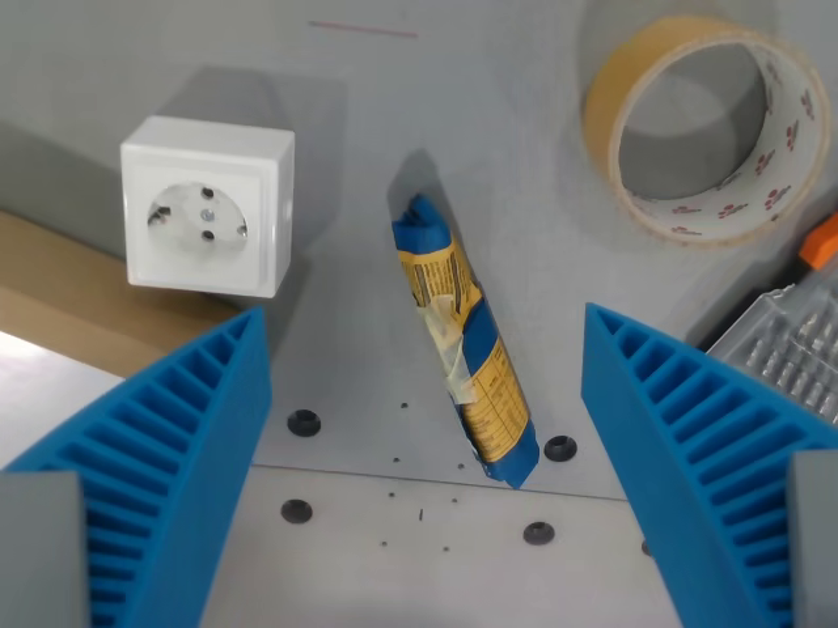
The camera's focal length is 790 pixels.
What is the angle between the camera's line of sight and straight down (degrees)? 27
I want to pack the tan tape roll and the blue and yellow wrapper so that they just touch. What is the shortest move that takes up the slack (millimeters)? 66
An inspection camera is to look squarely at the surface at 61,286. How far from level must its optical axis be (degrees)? 2
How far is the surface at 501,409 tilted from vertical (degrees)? 43
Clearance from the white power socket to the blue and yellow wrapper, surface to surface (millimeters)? 45
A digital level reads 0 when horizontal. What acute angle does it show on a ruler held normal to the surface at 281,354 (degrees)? 90
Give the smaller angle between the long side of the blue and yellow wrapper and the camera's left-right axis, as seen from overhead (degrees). 70
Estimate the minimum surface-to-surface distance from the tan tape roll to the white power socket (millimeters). 124
